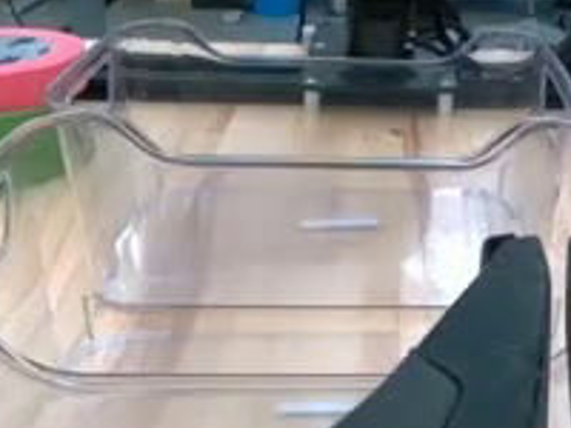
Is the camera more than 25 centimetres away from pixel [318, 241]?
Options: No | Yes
Yes
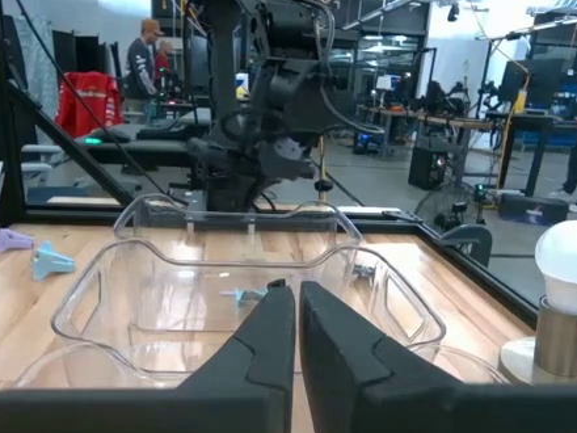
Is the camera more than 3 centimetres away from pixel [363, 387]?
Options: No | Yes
Yes
